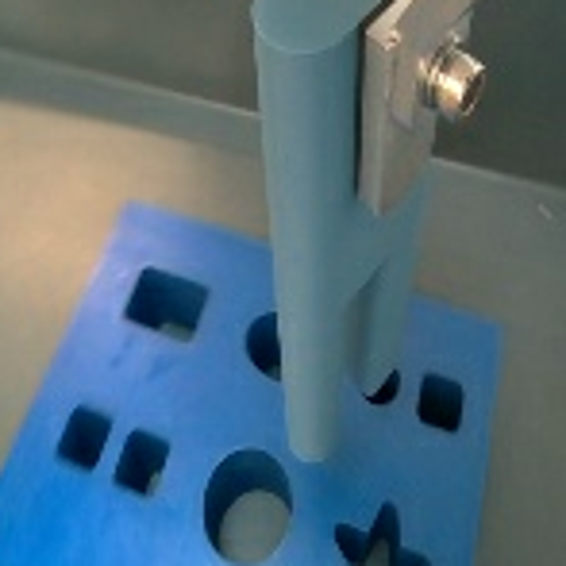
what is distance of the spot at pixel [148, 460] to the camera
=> 12.9 in
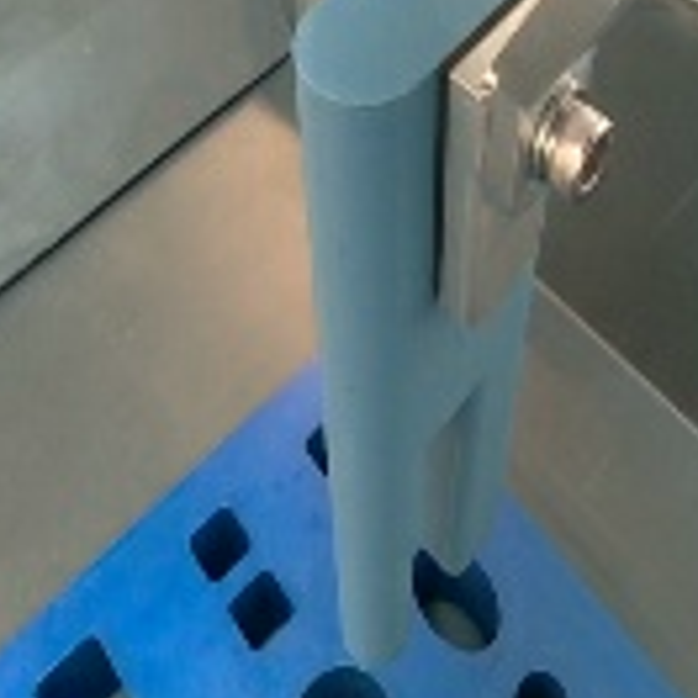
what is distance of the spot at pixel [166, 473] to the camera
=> 17.9 in
